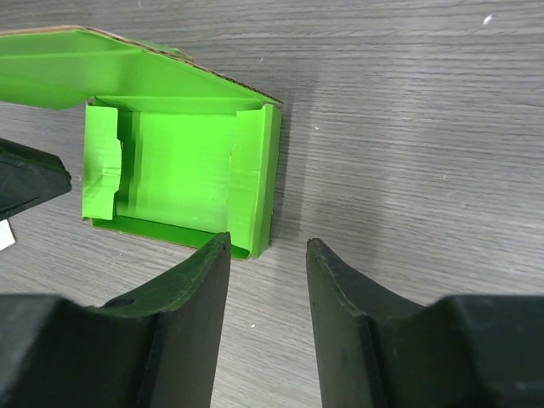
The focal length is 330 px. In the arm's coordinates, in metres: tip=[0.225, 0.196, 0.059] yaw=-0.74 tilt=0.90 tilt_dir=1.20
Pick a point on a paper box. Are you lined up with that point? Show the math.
Paper box: pixel (180, 165)
Where the gripper would land if lowered straight down: (301, 231)
Gap right in the image ≈ -0.082 m
Gap up in the image ≈ 0.038 m
Image right, in the arm's axes = (cos(yaw), sin(yaw)) = (cos(-0.74), sin(-0.74)) = (0.738, -0.674)
Image up, in the arm's axes = (-sin(yaw), cos(yaw)) = (0.674, 0.738)
Move = gap right * image right + gap up * image up = -0.082 * (0.738, -0.674) + 0.038 * (0.674, 0.738) = (-0.035, 0.083) m
New position = tip + move = (0.225, 0.196) + (-0.035, 0.083) = (0.190, 0.279) m
Distance to move = sqrt((-0.035)^2 + 0.083^2) = 0.090 m
Lined up (within 0.02 m)? 0.090 >= 0.02, so no
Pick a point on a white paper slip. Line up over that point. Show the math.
White paper slip: pixel (6, 235)
Where the gripper would land if lowered straight down: (301, 231)
Gap right in the image ≈ -0.278 m
Gap up in the image ≈ -0.021 m
Image right, in the arm's axes = (cos(yaw), sin(yaw)) = (cos(-0.74), sin(-0.74)) = (0.738, -0.674)
Image up, in the arm's axes = (-sin(yaw), cos(yaw)) = (0.674, 0.738)
Move = gap right * image right + gap up * image up = -0.278 * (0.738, -0.674) + (-0.021) * (0.674, 0.738) = (-0.219, 0.172) m
New position = tip + move = (0.225, 0.196) + (-0.219, 0.172) = (0.006, 0.368) m
Distance to move = sqrt((-0.219)^2 + 0.172^2) = 0.278 m
Lined up already (within 0.02 m)? 0.278 >= 0.02, so no
